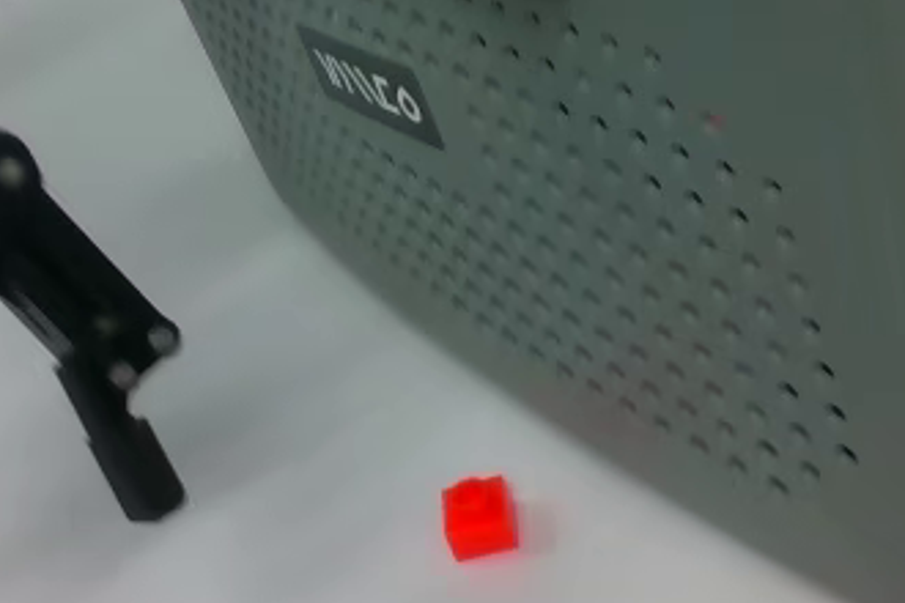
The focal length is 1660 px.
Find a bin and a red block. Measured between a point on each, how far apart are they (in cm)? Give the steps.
Bin: at (733, 146), depth ≈ 26.8 cm
Red block: at (484, 516), depth ≈ 38.9 cm
Offset across the image ≈ 9.2 cm
Depth offset = 38.9 − 26.8 = 12.1 cm
Distance = √(offset across the image² + depth offset²) = √(9.2² + 12.1²) = 15.2 cm
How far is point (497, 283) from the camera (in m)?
0.379
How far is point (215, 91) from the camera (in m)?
0.623
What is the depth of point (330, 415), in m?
0.449
